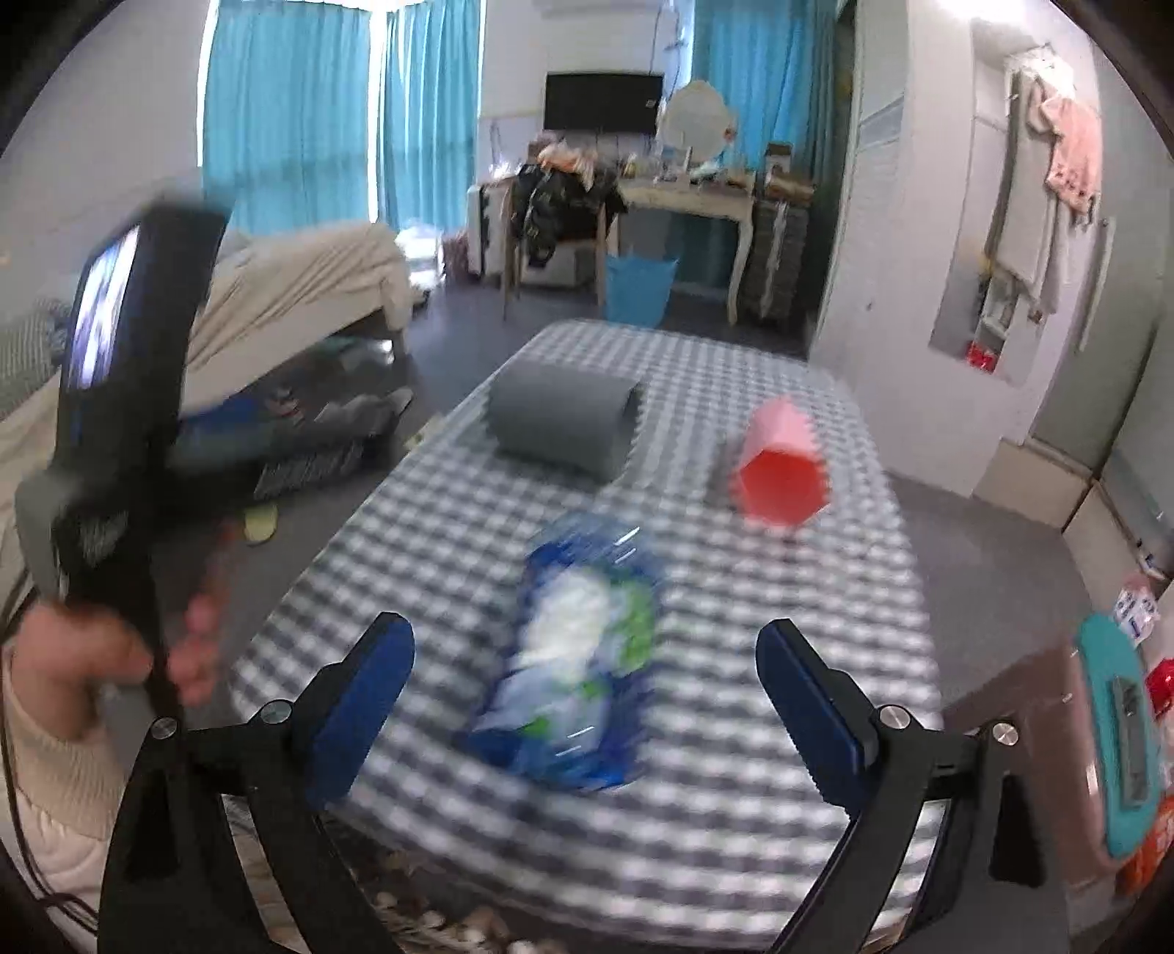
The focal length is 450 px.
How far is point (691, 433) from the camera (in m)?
0.379
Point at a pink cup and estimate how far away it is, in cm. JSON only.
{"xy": [782, 470], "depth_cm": 27.0}
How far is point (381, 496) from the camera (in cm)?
30.2
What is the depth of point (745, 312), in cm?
216.0
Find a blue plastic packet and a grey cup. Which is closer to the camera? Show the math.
Blue plastic packet: at (580, 646), depth ~ 15.2 cm
Grey cup: at (562, 419), depth ~ 29.6 cm
Compare the depths: 15.2 < 29.6
Closer to the camera: blue plastic packet
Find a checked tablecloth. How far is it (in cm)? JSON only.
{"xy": [734, 771], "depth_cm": 16.9}
